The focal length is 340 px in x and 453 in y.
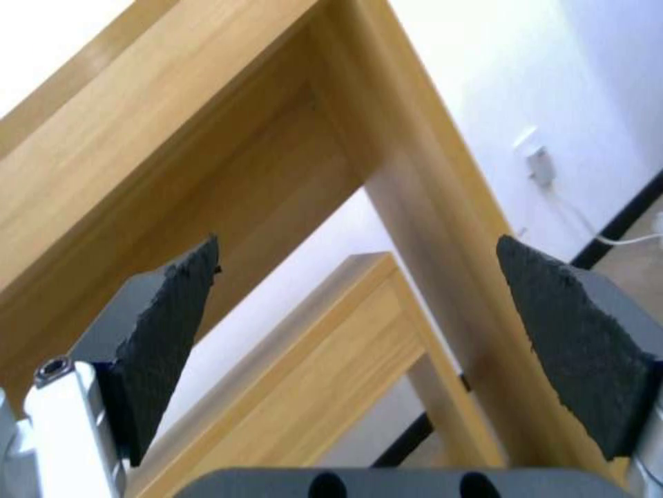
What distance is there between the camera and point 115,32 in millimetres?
282

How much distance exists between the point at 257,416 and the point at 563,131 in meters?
1.140

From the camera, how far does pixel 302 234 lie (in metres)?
0.671

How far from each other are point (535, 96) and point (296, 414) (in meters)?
1.081

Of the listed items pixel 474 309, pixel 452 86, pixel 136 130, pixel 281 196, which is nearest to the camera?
pixel 136 130

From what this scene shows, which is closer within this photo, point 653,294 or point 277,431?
point 277,431

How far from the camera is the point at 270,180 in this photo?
63.9 centimetres

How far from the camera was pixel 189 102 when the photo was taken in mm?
288

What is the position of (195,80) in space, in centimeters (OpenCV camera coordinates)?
(-11.7, -10.8, 28.8)

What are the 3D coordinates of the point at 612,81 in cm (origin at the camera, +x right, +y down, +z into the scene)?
(90.7, -39.7, 106.1)

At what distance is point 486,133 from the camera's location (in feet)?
3.309

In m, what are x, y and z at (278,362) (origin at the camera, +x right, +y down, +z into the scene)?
(-0.050, 0.083, 0.323)

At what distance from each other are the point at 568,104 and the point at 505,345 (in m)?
0.937

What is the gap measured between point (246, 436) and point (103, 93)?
0.863 ft

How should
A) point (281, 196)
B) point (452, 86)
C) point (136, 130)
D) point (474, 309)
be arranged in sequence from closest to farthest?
point (136, 130) → point (474, 309) → point (281, 196) → point (452, 86)

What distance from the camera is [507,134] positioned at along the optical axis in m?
1.015

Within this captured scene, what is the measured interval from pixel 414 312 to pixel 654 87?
129.6cm

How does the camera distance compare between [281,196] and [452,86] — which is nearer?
[281,196]

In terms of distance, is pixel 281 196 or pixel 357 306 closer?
pixel 357 306

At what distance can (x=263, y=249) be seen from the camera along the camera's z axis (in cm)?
65.4

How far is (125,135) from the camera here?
0.284 m

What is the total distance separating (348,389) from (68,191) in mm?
282

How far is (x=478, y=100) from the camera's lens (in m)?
1.011
